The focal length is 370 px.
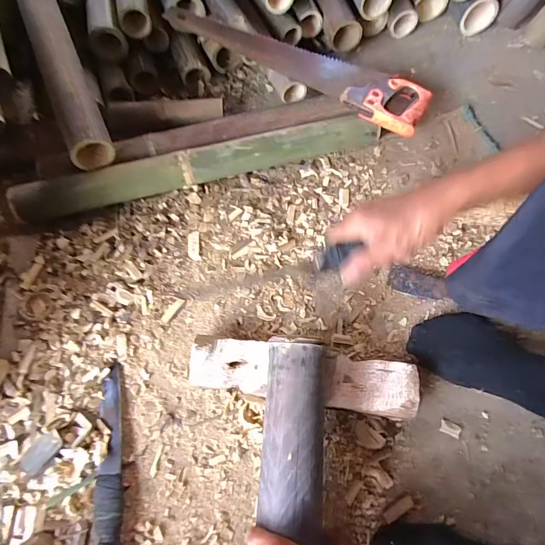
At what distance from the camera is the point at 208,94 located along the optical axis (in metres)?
0.805

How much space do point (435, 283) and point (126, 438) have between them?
507 millimetres

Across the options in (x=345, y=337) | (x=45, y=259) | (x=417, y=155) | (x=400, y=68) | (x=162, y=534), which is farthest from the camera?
(x=400, y=68)

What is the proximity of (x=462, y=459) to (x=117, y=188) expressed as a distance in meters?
0.662

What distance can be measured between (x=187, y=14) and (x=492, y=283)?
2.218ft

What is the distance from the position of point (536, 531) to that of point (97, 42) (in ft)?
3.414

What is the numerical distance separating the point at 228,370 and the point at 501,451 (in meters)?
0.374

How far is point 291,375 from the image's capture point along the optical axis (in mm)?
423

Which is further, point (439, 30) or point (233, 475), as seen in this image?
point (439, 30)

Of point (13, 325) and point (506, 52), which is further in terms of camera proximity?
point (506, 52)

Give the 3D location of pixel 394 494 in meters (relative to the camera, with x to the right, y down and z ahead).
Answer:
(0.154, 0.279, 0.466)

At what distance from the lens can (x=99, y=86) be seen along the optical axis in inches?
29.59

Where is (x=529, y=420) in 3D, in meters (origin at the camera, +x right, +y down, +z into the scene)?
(0.344, 0.199, 0.499)

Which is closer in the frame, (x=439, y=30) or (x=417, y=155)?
(x=417, y=155)

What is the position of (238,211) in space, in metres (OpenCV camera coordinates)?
(-0.061, -0.107, 0.650)

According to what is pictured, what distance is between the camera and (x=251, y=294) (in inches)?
23.28

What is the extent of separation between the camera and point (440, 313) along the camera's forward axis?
56.9 centimetres

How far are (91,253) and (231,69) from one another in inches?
19.76

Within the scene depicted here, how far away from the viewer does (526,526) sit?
0.451 meters

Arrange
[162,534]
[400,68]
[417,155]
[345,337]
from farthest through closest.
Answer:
[400,68], [417,155], [345,337], [162,534]

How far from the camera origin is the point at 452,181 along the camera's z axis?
14.13 inches

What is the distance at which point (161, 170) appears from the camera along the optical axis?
2.077 feet

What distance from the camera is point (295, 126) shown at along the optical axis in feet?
2.190
